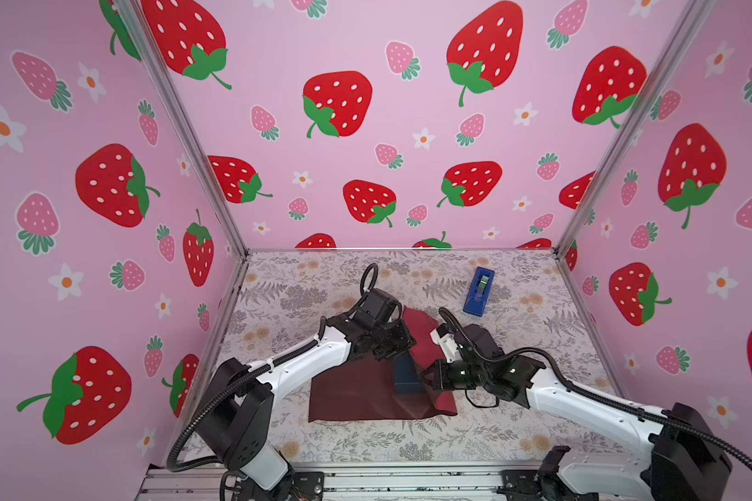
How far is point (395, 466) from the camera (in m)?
0.802
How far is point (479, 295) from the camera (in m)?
1.032
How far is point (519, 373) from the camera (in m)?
0.591
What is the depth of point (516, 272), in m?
1.183
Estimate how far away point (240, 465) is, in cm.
46.7
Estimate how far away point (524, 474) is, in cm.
76.9
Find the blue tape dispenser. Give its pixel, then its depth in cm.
(476, 298), 102.0 cm
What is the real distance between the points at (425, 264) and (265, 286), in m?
0.562
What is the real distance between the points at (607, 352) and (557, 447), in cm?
48.8
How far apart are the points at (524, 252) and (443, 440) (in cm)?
75.9
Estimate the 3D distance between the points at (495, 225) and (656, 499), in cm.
90.3
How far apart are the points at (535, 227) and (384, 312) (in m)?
0.806
